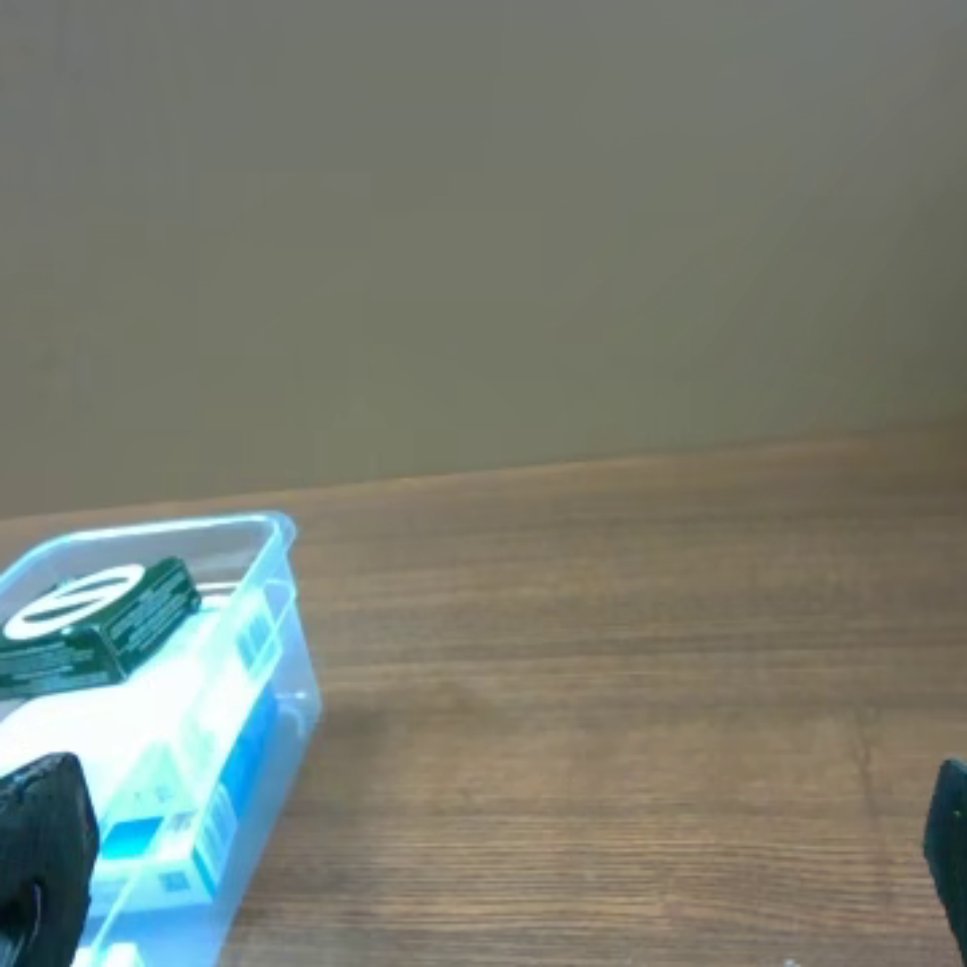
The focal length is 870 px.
(1) 0.07 meters forward along the gripper axis — would that still leave it short of the container @ (x=186, y=764)?
Solution: Yes.
(2) 0.34 meters forward along the gripper axis — would that still leave it short of the green Zam-Buk box @ (x=79, y=640)?
Solution: No.
(3) Sideways, where's the green Zam-Buk box @ (x=79, y=640) compared to the fingertips?
Solution: 0.173 meters to the left.
(4) In which lateral direction, left or right, does the container @ (x=186, y=764) sit relative to the gripper?
Solution: Left.
